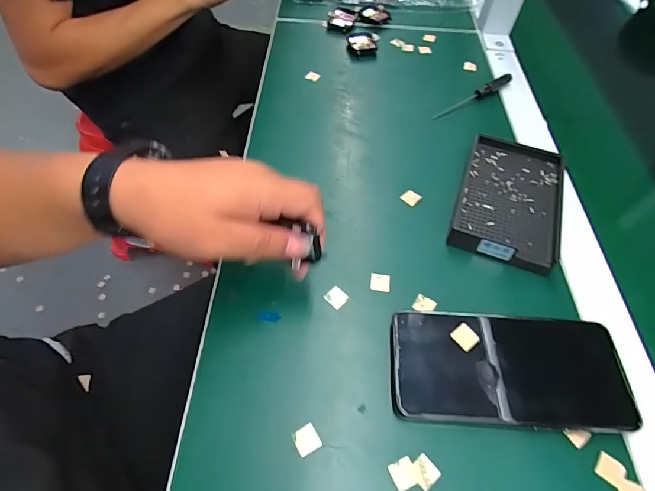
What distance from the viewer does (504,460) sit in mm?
284

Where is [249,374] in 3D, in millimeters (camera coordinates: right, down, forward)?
(-57, 93, 312)

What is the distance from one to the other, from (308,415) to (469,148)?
0.308 metres

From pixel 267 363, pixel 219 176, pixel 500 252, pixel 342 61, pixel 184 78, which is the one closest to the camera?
pixel 219 176

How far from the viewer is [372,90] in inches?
20.08

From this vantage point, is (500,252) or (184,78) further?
(184,78)

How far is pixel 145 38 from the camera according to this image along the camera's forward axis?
0.593 metres

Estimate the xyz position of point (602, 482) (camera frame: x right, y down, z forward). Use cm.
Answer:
(17.6, 15.2, 28.1)

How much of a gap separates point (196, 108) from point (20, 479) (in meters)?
0.707

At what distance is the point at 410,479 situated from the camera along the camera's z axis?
27.7 centimetres

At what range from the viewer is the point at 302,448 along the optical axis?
0.933 ft

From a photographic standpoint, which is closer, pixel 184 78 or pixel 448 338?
pixel 448 338

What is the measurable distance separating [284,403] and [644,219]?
943 mm

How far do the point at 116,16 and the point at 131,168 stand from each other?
17.40 inches

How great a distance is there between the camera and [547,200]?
0.399 m

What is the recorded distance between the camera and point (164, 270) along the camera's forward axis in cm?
120.9

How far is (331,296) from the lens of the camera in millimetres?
346

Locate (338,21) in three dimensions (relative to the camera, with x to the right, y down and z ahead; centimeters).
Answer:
(1.6, -32.9, 59.3)

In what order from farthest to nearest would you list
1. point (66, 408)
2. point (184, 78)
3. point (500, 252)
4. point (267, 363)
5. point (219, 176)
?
point (184, 78) > point (66, 408) > point (500, 252) > point (267, 363) > point (219, 176)

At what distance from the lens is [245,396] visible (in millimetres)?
303

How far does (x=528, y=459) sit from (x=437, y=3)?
63.3cm

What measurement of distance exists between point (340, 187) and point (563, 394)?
25.0cm

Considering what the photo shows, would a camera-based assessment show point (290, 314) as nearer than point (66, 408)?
Yes
